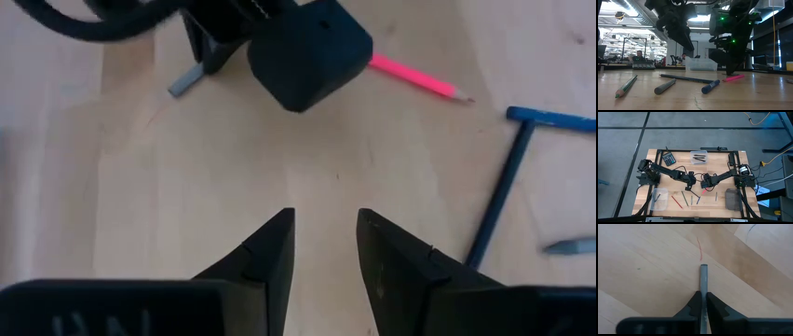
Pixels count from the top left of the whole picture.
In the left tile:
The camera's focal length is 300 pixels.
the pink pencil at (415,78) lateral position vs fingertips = right: 6.8 cm
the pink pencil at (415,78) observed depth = 20.5 cm
